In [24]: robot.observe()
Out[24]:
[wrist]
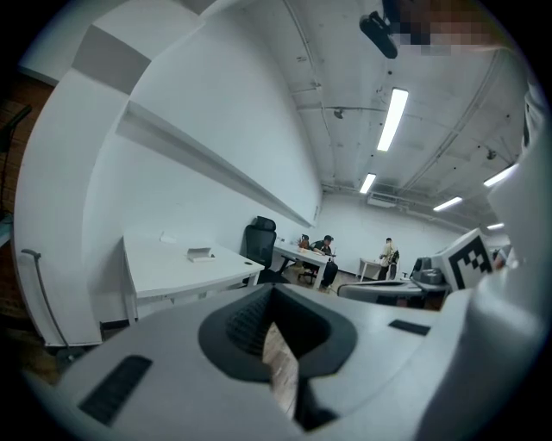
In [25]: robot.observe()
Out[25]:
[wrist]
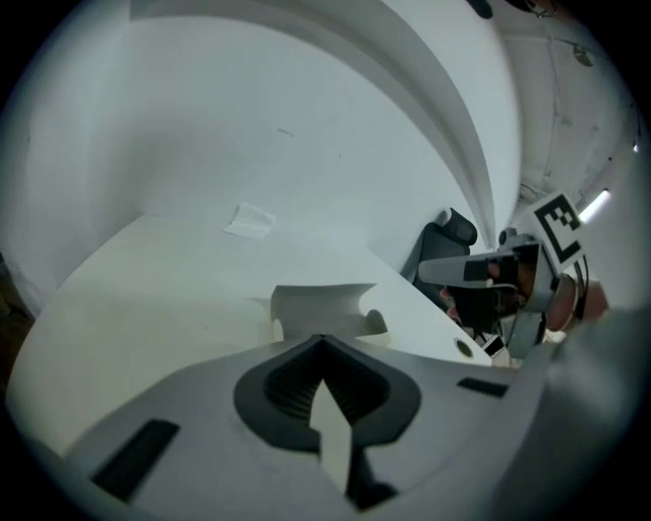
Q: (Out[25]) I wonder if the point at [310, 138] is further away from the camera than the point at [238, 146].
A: yes
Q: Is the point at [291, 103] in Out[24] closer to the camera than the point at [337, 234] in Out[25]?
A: no
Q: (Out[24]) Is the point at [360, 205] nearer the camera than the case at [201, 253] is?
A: no
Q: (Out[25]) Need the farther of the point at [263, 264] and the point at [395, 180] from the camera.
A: the point at [395, 180]
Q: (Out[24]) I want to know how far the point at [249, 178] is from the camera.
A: 98 cm
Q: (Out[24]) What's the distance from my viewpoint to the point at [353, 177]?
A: 284 cm
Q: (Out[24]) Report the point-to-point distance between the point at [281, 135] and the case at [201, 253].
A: 125 cm
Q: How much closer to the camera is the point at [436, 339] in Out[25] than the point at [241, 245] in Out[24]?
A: 104 cm
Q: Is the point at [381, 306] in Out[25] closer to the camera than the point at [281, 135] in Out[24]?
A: yes
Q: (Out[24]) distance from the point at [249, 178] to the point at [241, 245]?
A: 66 cm
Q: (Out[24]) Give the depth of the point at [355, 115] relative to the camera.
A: 125 cm
